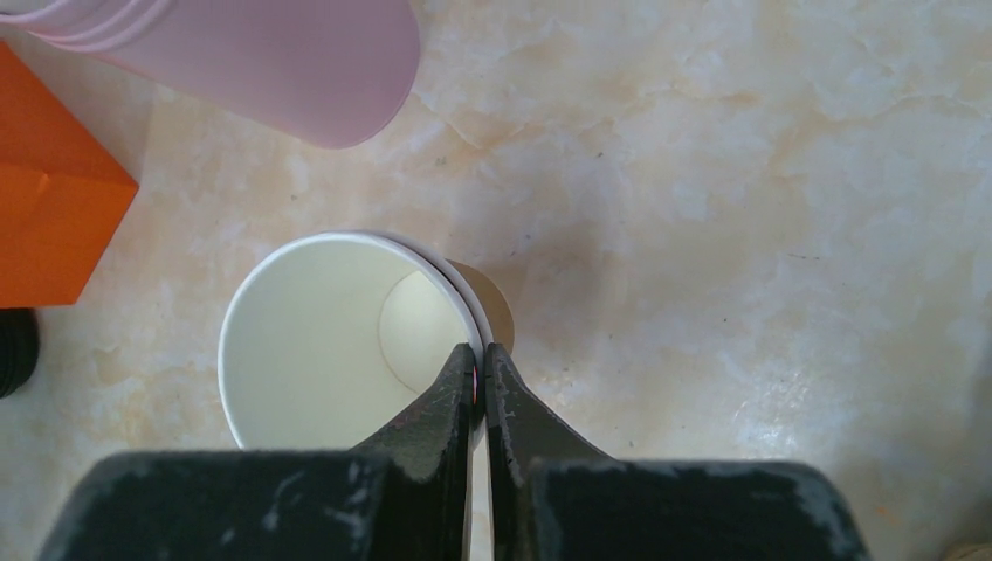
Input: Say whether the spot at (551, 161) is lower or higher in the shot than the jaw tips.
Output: Higher.
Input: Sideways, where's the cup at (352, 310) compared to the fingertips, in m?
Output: Left: 0.050 meters.
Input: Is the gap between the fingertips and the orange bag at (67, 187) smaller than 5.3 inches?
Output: Nope.
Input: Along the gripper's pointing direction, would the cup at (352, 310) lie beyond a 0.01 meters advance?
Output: Yep.
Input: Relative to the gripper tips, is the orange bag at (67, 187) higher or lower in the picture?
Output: Higher.
